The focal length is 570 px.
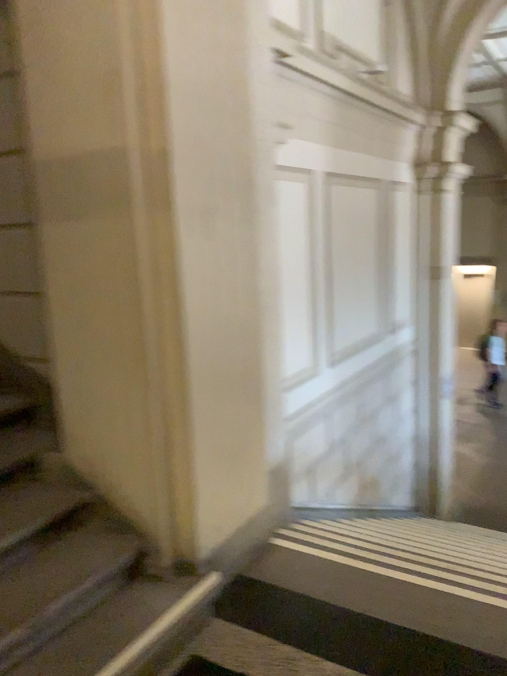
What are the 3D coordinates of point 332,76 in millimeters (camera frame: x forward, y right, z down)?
(3906, 540, -1791)

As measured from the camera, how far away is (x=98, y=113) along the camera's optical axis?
6.64 ft

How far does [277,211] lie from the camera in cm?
315

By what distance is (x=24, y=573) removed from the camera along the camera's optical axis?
82.8 inches

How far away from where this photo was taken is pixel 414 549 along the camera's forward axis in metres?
3.12

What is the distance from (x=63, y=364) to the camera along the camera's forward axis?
237 centimetres

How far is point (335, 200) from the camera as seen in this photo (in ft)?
14.0

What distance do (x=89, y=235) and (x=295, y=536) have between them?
6.08 ft

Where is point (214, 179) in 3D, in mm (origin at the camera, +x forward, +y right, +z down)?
(2209, -159, -611)

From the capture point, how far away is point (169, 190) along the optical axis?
2053 mm

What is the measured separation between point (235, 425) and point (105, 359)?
621mm

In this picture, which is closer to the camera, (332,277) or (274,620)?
(274,620)

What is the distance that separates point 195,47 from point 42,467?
6.00 feet

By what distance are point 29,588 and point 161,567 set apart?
50cm

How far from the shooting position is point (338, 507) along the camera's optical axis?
4684 millimetres

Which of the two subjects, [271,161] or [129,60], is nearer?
[129,60]

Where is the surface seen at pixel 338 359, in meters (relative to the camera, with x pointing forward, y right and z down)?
(4.49, 0.66, 0.18)

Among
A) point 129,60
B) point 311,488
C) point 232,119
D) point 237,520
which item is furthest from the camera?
point 311,488

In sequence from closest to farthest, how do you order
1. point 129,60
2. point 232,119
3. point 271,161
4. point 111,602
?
point 129,60 < point 111,602 < point 232,119 < point 271,161

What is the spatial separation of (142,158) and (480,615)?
2.11 meters

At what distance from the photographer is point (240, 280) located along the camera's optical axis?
2.42m

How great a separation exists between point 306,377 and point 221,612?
1.98 meters

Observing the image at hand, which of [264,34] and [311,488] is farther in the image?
[311,488]
